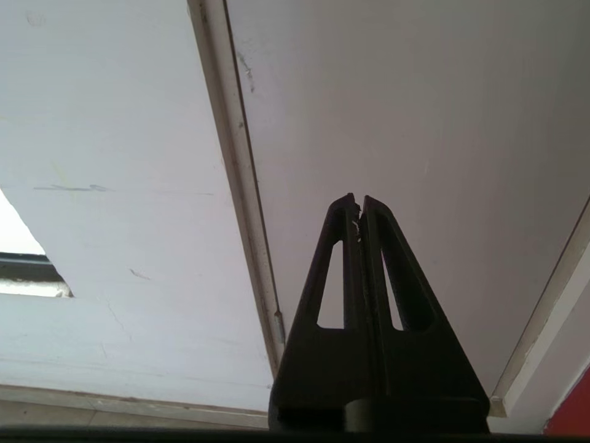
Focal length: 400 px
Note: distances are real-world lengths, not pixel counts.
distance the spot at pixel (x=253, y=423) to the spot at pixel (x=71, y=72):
97.0cm
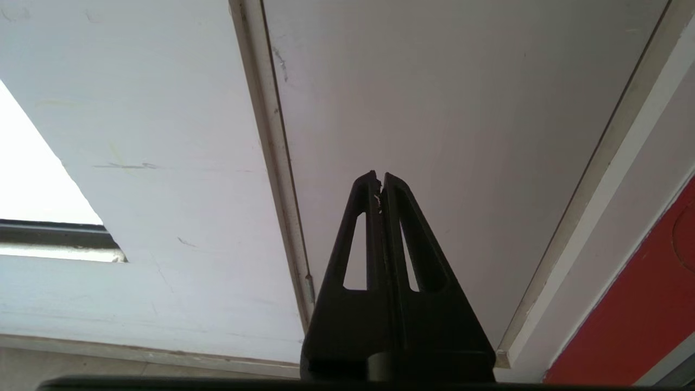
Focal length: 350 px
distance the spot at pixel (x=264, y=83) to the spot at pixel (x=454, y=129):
30.5cm
